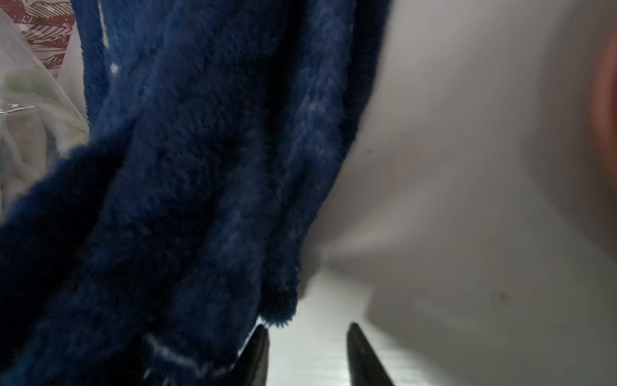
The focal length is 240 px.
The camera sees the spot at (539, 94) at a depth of 7 centimeters.
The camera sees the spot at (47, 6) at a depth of 33 centimeters.
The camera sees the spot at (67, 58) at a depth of 35 centimeters.
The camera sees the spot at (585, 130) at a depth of 7 centimeters.
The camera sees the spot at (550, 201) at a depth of 7 centimeters.
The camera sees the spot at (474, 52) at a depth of 8 centimeters.
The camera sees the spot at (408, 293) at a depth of 9 centimeters.
